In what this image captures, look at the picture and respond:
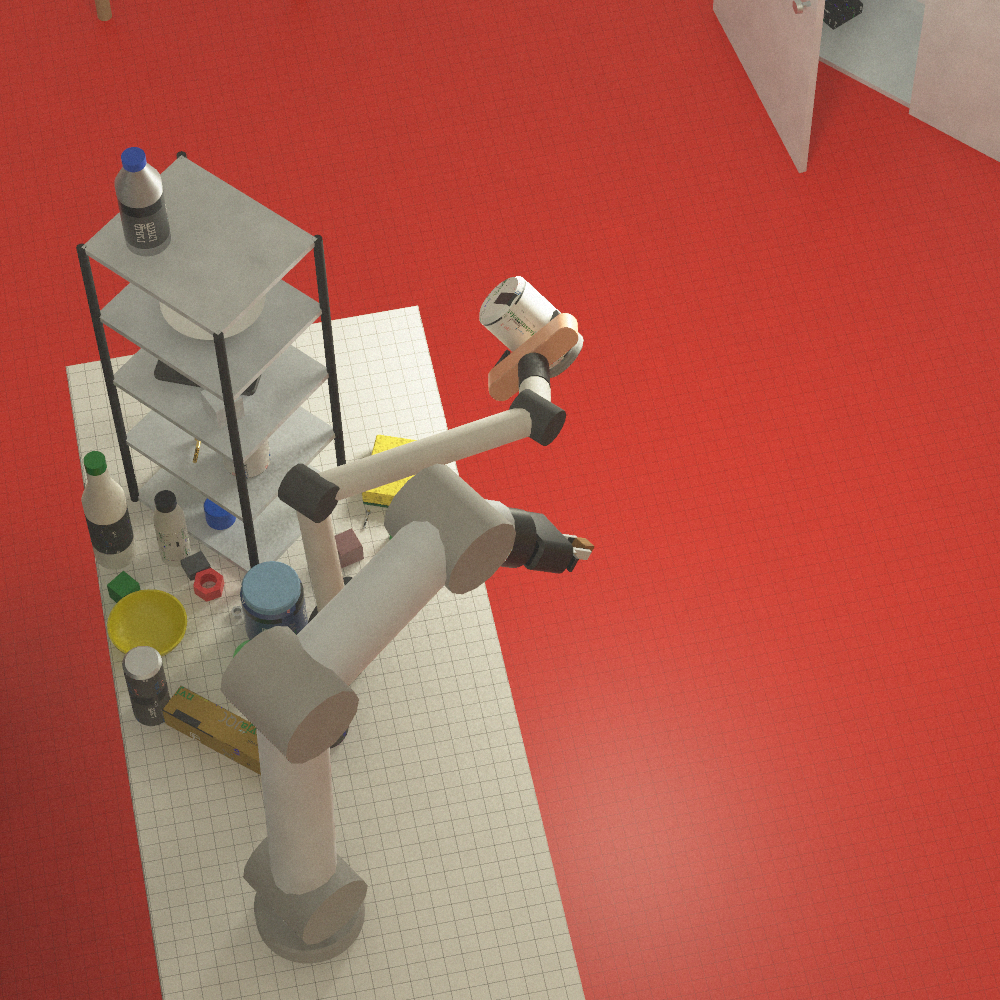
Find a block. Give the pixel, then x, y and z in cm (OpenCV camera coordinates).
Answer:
[348, 548], at (-21.4, 6.8, 408.8)

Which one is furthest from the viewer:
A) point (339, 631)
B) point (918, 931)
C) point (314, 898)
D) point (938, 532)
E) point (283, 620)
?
point (938, 532)

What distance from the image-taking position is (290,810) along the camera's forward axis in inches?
137.62

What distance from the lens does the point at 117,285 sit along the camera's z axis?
17.265 feet

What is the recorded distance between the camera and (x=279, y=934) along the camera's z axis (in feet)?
12.329

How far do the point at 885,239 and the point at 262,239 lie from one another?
1.885 meters

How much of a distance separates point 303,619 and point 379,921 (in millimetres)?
454

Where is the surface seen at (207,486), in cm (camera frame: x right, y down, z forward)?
(-40.4, -1.9, 401.0)

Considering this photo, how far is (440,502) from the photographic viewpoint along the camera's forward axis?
3.481m

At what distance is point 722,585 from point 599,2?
135.0 centimetres

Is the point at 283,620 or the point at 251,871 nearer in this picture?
the point at 251,871

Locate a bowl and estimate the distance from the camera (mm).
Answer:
(147, 621), 4062 mm

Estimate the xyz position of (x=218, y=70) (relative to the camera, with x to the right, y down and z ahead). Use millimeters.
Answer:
(-539, -822, 5549)

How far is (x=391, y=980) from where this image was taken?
12.328ft

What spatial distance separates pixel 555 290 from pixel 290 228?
1.568 meters

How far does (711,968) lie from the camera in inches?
177.02

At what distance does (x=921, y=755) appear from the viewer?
4699 millimetres

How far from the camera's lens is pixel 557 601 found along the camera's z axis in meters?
4.873

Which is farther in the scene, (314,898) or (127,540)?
(127,540)
